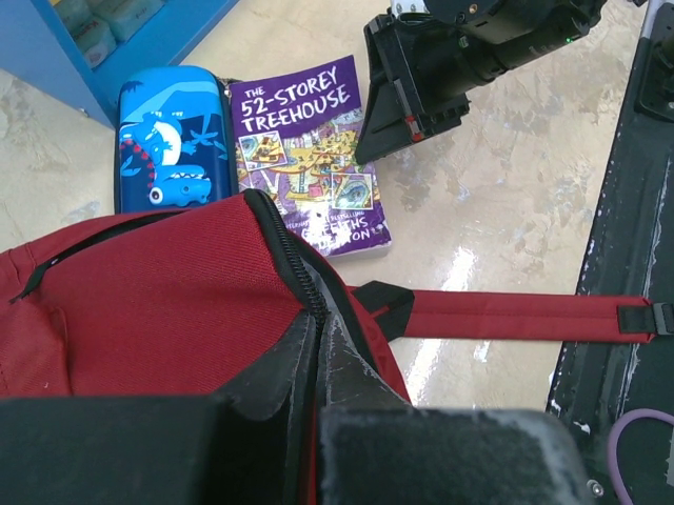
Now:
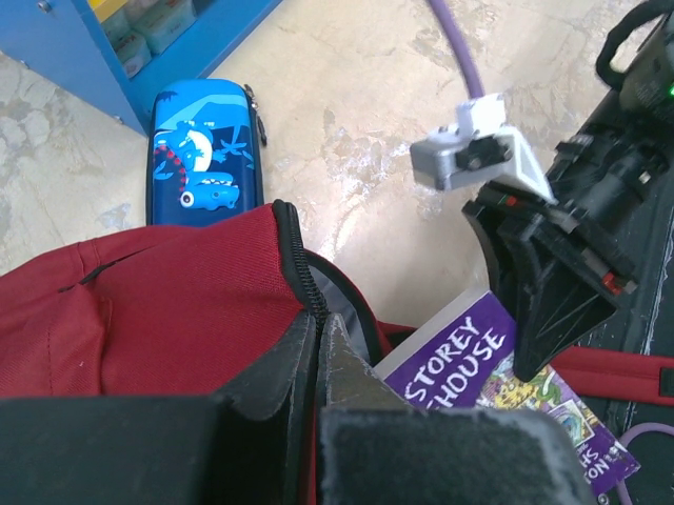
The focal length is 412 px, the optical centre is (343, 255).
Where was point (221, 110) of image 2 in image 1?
[190, 99]
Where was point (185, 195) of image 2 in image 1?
[154, 191]
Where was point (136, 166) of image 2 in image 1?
[104, 161]
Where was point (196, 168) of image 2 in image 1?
[164, 162]
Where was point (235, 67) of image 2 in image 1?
[207, 54]
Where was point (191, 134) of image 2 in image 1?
[158, 125]
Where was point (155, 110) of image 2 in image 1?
[120, 102]
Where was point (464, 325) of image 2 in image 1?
hidden
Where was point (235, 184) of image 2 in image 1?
[206, 177]
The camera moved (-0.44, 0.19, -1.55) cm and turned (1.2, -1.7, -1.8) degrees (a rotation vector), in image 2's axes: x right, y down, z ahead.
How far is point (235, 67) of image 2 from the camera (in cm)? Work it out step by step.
In image 1: (207, 54)
Lens distortion: small
Corrected for the turn = (207, 54) rotated by (-1.2, 1.7, 1.8) degrees = (228, 62)
Parallax in x = 228 - 235 = -7 px, too small to triangulate
Depth ≈ 47.3 cm
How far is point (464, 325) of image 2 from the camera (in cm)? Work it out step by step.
In image 1: hidden, so can't triangulate
Depth ≈ 26.7 cm
